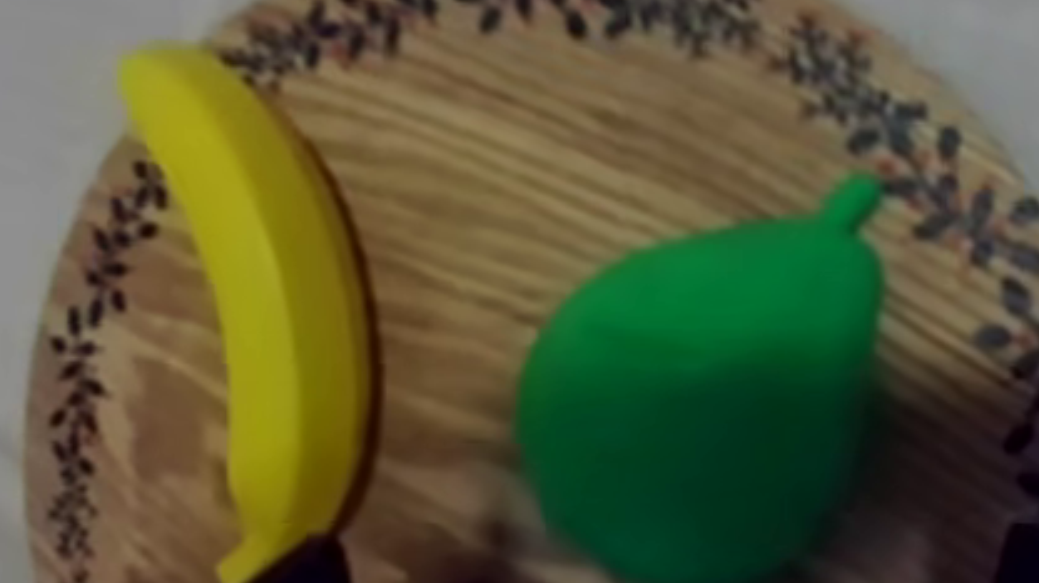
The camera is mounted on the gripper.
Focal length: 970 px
(1) Let me know whether the pear exceeds 10 centimetres in width.
Solution: no
(2) At what distance from the camera does the banana appear? No need to be exact.
Solution: 22 centimetres
